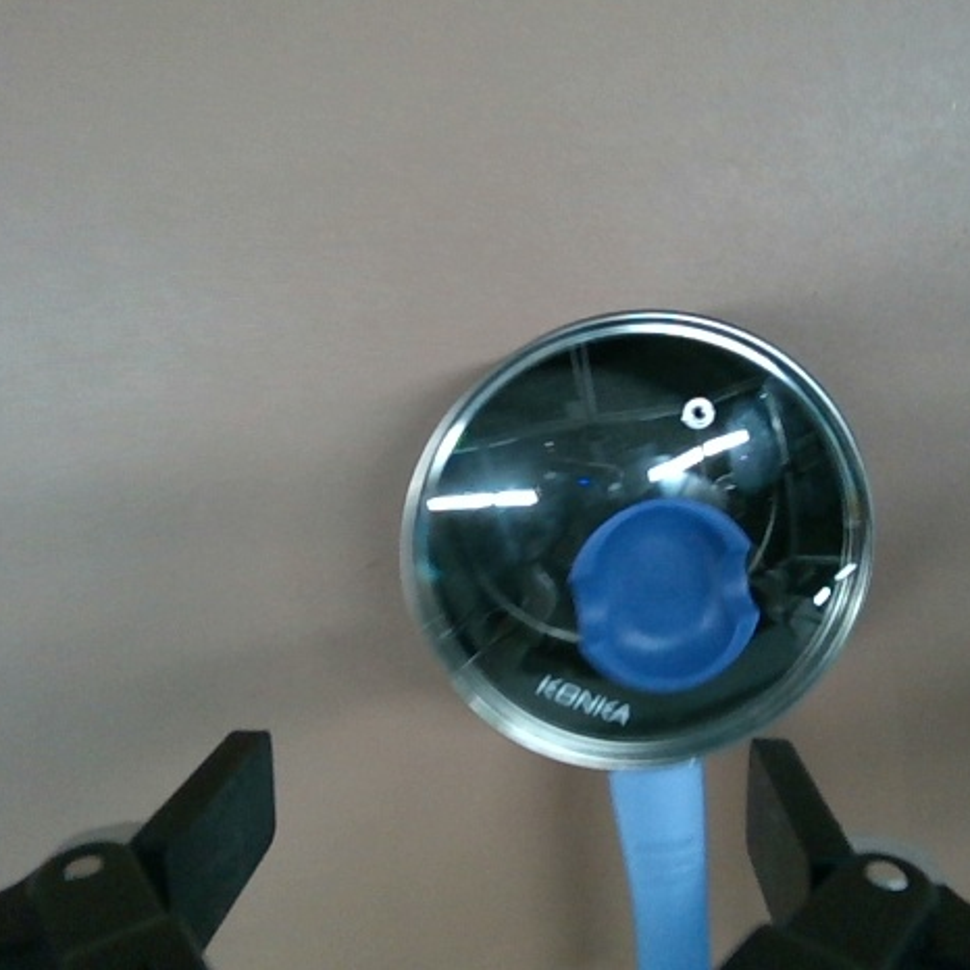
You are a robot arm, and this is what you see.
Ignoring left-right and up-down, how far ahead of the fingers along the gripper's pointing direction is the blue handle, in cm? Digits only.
14
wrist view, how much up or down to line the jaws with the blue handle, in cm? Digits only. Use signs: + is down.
11
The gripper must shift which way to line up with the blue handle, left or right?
right
